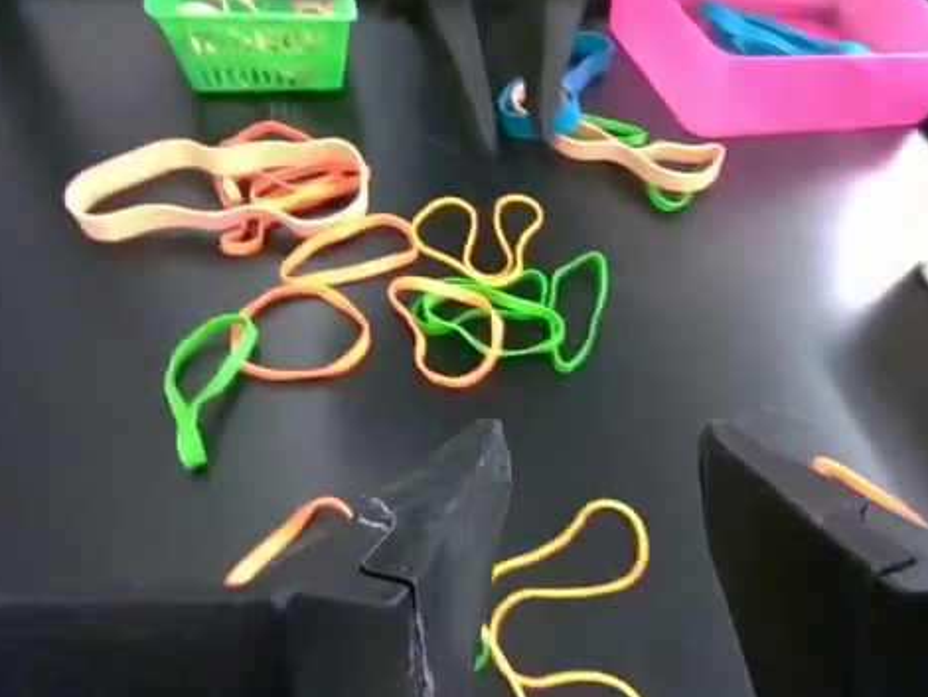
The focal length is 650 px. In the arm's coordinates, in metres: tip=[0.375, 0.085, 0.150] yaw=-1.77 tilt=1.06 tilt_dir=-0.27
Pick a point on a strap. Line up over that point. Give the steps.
Strap: pixel (192, 455)
Going straight down, the gripper lands at: (525, 672)
Offset right in the image ≈ -0.133 m
Offset up in the image ≈ 0.070 m
Image right, in the arm's axes = (cos(yaw), sin(yaw)) = (cos(-1.77), sin(-1.77)) = (-0.198, -0.980)
Image up, in the arm's axes = (-sin(yaw), cos(yaw)) = (0.980, -0.198)
Move = offset right × image right + offset up × image up = -0.133 × (-0.198, -0.980) + 0.070 × (0.980, -0.198) = (0.095, 0.116) m
New position = tip + move = (0.375, 0.085) + (0.095, 0.116) = (0.470, 0.201) m
Distance to move = √(0.095² + 0.116²) = 0.150 m
Lined up before the move (within 0.02 m)? 0.150 ≥ 0.02, so no
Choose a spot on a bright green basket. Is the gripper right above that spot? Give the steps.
Bright green basket: pixel (263, 50)
Going straight down, the gripper lands at: (525, 672)
Offset right in the image ≈ -0.171 m
Offset up in the image ≈ 0.323 m
Image right, in the arm's axes = (cos(yaw), sin(yaw)) = (cos(-1.77), sin(-1.77)) = (-0.198, -0.980)
Image up, in the arm's axes = (-sin(yaw), cos(yaw)) = (0.980, -0.198)
Move = offset right × image right + offset up × image up = -0.171 × (-0.198, -0.980) + 0.323 × (0.980, -0.198) = (0.350, 0.104) m
New position = tip + move = (0.375, 0.085) + (0.350, 0.104) = (0.725, 0.189) m
Distance to move = √(0.350² + 0.104²) = 0.365 m
Lined up (within 0.02 m)? 0.365 ≥ 0.02, so no
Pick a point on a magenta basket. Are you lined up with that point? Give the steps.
Magenta basket: pixel (733, 93)
Going straight down, the gripper lands at: (525, 672)
Offset right in the image ≈ 0.127 m
Offset up in the image ≈ 0.351 m
Image right, in the arm's axes = (cos(yaw), sin(yaw)) = (cos(-1.77), sin(-1.77)) = (-0.198, -0.980)
Image up, in the arm's axes = (-sin(yaw), cos(yaw)) = (0.980, -0.198)
Move = offset right × image right + offset up × image up = 0.127 × (-0.198, -0.980) + 0.351 × (0.980, -0.198) = (0.319, -0.194) m
New position = tip + move = (0.375, 0.085) + (0.319, -0.194) = (0.694, -0.109) m
Distance to move = √(0.319² + (-0.194)²) = 0.373 m
Lined up (within 0.02 m)? 0.373 ≥ 0.02, so no
